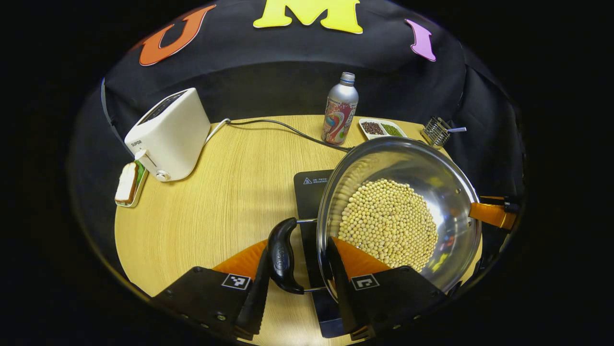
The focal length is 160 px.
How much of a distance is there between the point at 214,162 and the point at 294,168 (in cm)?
18.7

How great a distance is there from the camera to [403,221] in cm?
18.6

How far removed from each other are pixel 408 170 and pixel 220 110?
1.901 ft

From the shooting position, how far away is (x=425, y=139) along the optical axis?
1.335 feet

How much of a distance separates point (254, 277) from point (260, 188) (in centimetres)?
21.4

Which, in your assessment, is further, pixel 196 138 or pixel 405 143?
pixel 196 138

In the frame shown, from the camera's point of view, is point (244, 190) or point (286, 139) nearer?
point (244, 190)

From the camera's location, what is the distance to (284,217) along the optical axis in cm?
24.6

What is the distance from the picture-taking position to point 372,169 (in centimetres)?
20.9

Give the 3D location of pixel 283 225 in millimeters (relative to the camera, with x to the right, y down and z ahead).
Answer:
(-20, 50, 130)

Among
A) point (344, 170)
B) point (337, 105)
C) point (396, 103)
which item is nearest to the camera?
point (344, 170)

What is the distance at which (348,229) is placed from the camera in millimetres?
179

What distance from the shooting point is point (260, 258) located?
10.0cm

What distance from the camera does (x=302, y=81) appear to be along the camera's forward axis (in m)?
0.422

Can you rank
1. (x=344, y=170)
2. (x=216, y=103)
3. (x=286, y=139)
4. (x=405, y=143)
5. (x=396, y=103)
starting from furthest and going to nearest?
(x=396, y=103) → (x=216, y=103) → (x=286, y=139) → (x=405, y=143) → (x=344, y=170)

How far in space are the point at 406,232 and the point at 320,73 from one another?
538 mm

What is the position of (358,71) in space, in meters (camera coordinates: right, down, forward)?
(0.189, -0.419, 0.407)

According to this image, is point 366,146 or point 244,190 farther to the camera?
point 244,190

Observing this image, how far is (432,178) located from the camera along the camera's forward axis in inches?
7.70

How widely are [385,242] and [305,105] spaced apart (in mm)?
520

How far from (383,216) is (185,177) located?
0.397 meters

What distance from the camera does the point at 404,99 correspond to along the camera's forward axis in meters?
0.480

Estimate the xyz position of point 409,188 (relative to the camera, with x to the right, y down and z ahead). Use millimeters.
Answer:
(178, 25, 219)
